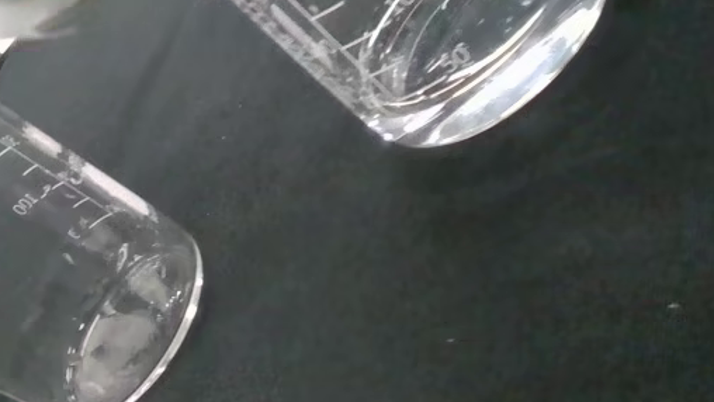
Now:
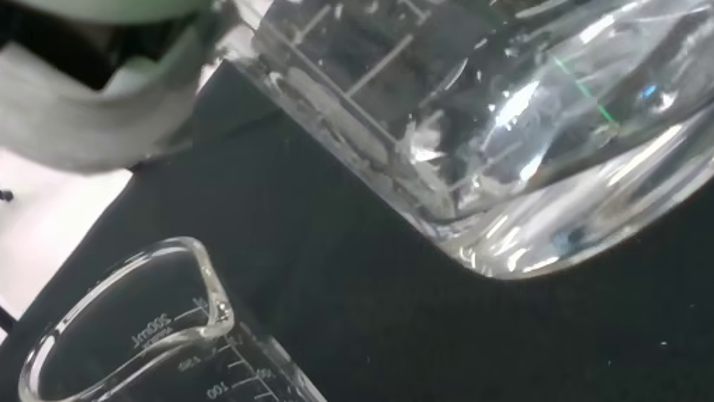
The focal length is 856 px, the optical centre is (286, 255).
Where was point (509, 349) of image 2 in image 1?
hidden
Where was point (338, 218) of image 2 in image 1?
out of view
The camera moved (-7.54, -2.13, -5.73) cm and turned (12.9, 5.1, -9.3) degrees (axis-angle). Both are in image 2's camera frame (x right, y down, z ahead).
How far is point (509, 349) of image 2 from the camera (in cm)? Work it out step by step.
In image 1: hidden, so can't triangulate
Depth by eye: about 29.3 cm
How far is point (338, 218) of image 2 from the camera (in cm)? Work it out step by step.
In image 1: out of view, so can't triangulate
Depth by eye: about 43.4 cm
